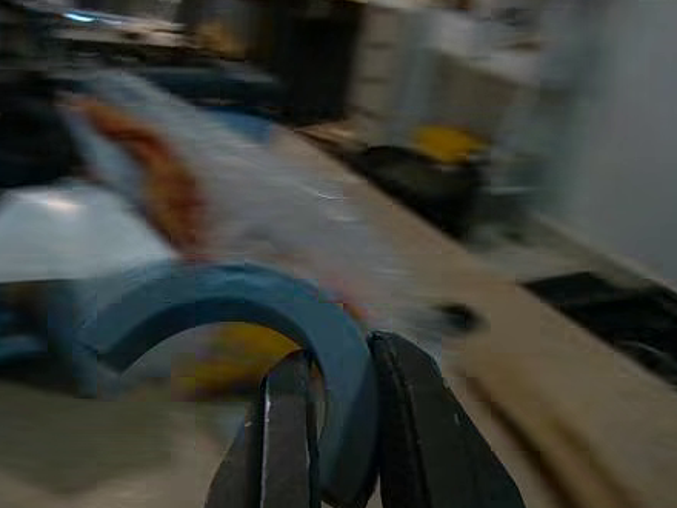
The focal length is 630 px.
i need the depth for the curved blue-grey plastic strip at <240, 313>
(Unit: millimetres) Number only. 102
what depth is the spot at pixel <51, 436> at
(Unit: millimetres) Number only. 257
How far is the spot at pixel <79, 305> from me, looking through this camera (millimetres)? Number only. 261
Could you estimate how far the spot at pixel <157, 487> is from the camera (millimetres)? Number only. 244
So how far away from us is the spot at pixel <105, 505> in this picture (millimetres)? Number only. 231
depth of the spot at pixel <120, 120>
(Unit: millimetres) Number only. 364
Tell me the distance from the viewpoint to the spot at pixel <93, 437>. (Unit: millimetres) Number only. 261
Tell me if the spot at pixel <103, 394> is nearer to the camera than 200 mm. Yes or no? No
